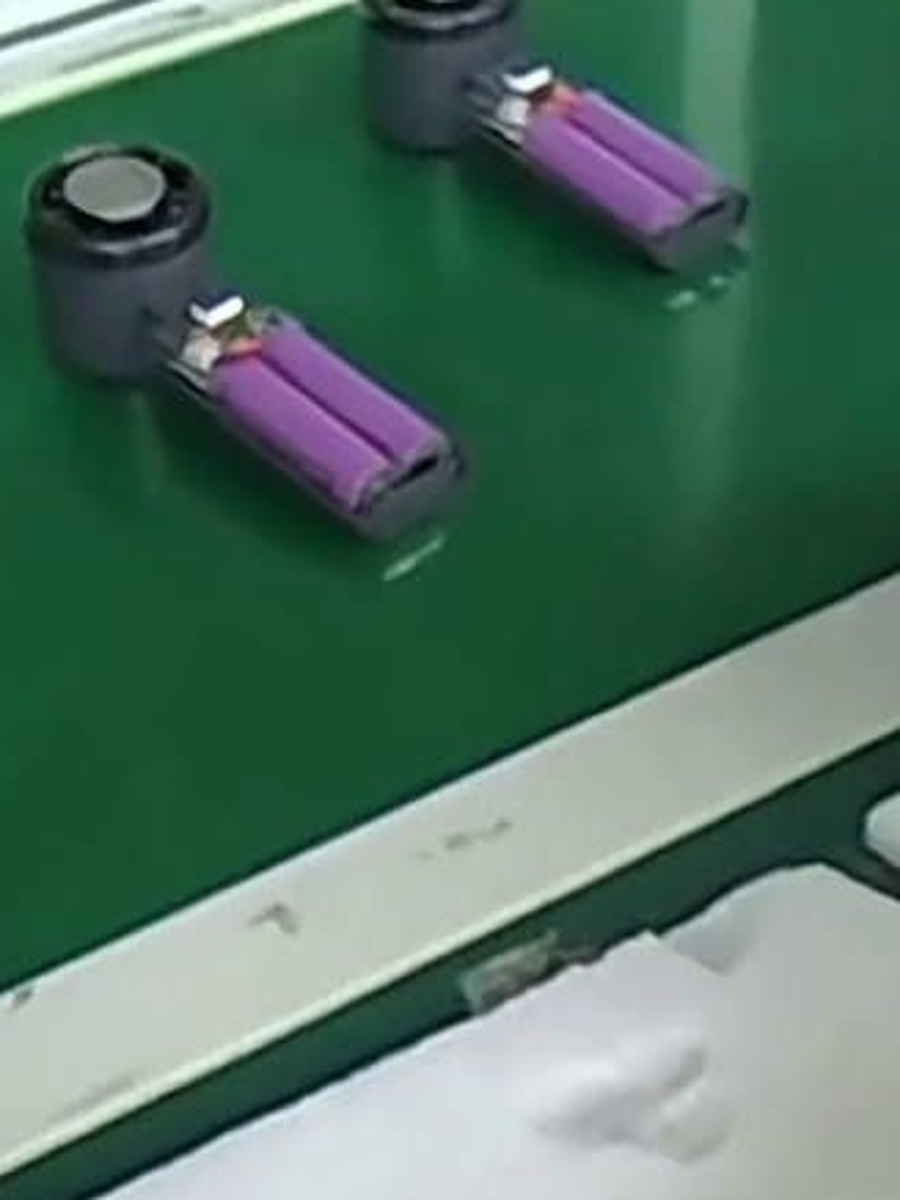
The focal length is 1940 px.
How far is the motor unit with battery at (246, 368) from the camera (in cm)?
57.4
